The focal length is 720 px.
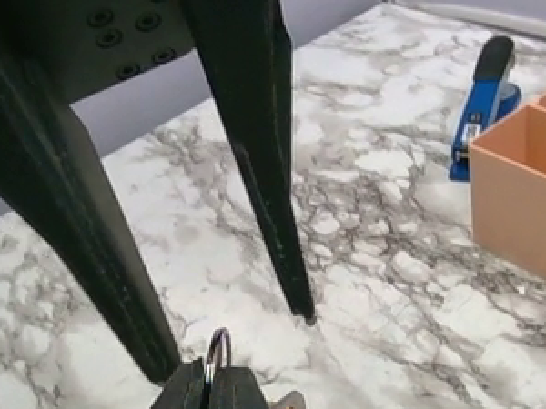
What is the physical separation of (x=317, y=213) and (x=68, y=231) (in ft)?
1.622

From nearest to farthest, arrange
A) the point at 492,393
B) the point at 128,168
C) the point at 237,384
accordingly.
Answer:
the point at 237,384
the point at 492,393
the point at 128,168

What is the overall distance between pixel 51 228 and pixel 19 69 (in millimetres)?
32

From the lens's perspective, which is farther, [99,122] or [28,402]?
[99,122]

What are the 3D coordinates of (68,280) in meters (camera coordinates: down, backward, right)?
(0.068, -0.627, -0.182)

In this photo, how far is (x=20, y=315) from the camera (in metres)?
0.603

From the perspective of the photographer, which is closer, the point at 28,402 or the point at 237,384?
the point at 237,384

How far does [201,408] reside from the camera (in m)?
0.114

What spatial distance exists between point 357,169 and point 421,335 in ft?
0.709

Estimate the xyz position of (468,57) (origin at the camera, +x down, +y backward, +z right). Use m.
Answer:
(-0.154, -0.790, 0.206)

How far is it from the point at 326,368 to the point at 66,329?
8.86 inches

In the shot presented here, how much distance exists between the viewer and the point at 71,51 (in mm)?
171

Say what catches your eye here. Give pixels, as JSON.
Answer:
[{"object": "thin silvery keyring", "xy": [217, 344]}]

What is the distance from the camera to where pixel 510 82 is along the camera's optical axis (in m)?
0.712

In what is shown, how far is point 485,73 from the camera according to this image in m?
0.652

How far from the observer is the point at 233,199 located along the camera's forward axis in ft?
2.209

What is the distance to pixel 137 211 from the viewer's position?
2.267 feet

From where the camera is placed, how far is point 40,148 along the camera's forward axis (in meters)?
0.134
